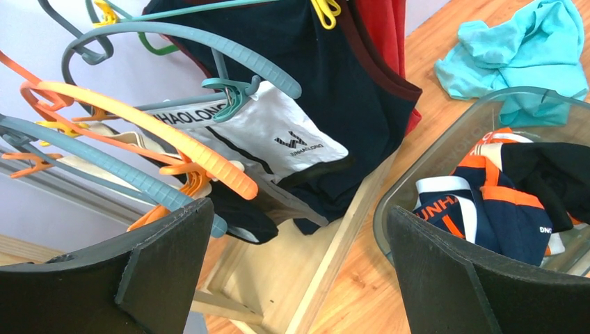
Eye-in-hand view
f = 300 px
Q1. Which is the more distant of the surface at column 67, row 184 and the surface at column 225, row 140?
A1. the surface at column 67, row 184

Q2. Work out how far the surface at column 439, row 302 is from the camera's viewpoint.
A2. 9.2cm

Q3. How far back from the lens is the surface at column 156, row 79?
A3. 58.3cm

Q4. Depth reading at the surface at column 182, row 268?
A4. 11.3cm

